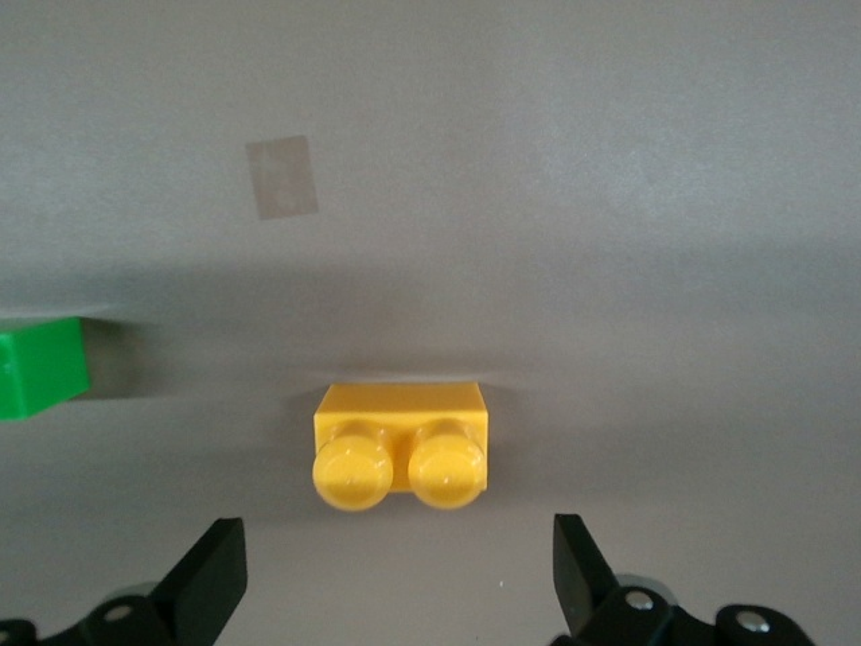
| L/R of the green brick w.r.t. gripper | left |
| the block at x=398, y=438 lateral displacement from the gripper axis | left: 0.3 cm |
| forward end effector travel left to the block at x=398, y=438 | 2.6 cm |
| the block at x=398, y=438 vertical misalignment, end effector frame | up: 2.1 cm |
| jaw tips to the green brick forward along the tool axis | 2.7 cm |
